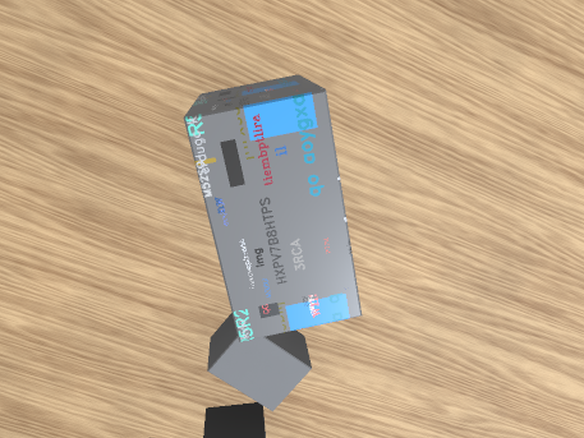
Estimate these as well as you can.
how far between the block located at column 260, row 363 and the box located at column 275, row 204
It comes to 12.3 cm.
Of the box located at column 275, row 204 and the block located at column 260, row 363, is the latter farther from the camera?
Yes
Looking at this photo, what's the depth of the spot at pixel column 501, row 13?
28.1 cm or so.
